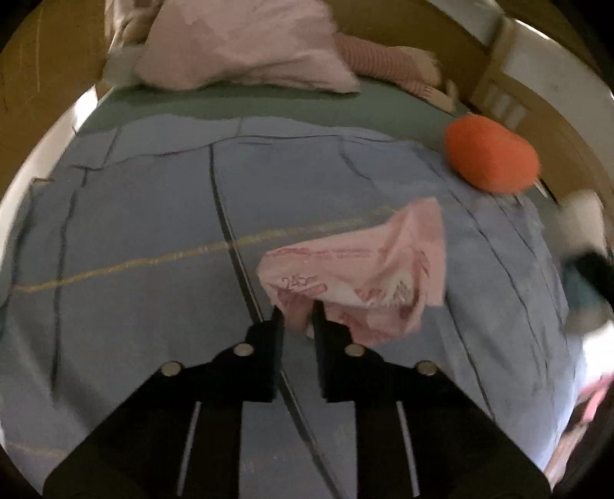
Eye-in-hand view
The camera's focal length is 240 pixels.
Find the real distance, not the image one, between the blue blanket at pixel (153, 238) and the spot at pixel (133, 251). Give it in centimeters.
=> Somewhere around 2.0 centimeters.
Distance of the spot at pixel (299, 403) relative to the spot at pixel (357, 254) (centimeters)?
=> I'd say 9.8 centimeters.
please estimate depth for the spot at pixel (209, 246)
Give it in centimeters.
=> Roughly 17.1 centimeters.
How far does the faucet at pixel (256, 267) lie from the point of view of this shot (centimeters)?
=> I can't tell, because I don't see any faucet.
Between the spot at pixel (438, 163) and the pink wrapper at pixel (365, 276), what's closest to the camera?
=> The pink wrapper at pixel (365, 276), I think.
